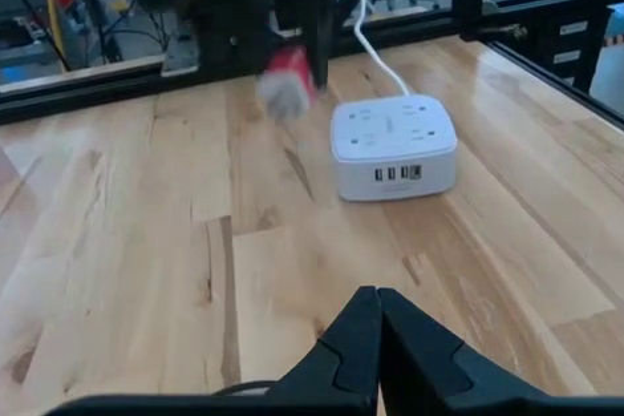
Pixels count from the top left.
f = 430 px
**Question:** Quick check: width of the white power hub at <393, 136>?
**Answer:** 0.098 metres.

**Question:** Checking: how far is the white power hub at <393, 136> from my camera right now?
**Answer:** 0.355 metres.

